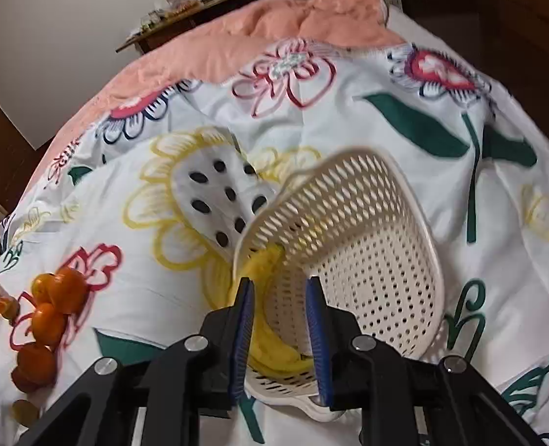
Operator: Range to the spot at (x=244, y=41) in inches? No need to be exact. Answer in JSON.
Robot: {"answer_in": 24}
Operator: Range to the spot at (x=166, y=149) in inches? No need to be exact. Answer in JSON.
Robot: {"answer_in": 12}
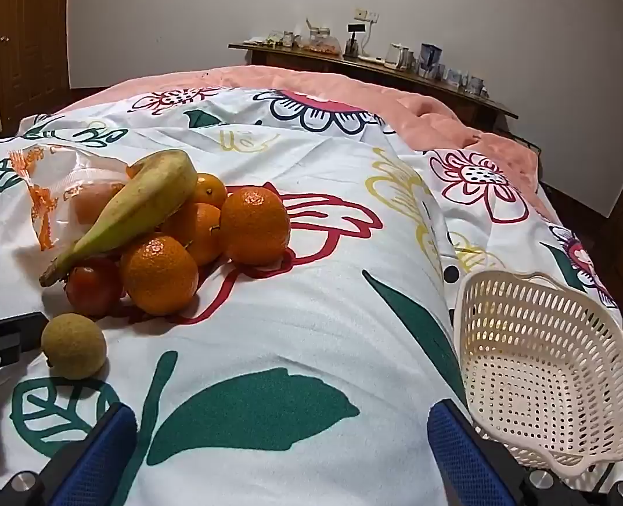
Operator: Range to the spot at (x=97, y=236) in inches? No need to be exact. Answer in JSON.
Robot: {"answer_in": 6}
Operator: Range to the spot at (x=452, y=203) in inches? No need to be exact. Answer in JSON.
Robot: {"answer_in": 18}
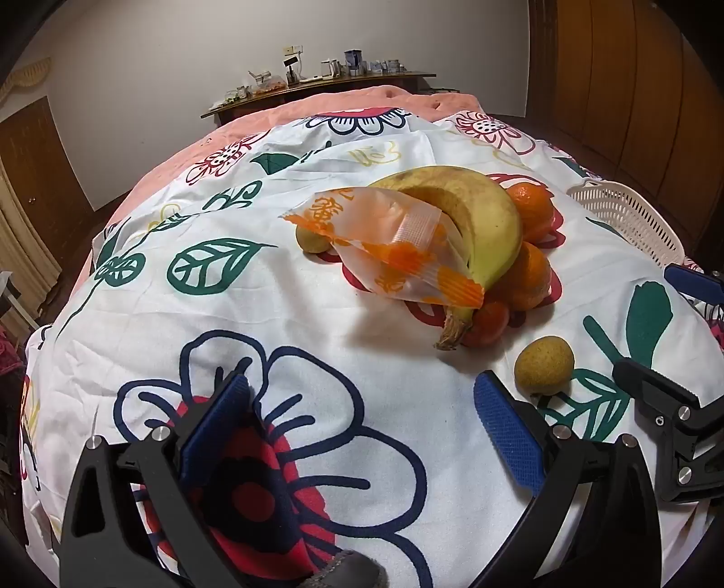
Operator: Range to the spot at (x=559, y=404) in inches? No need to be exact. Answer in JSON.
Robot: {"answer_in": 4}
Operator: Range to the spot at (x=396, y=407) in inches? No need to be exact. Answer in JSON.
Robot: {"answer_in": 4}
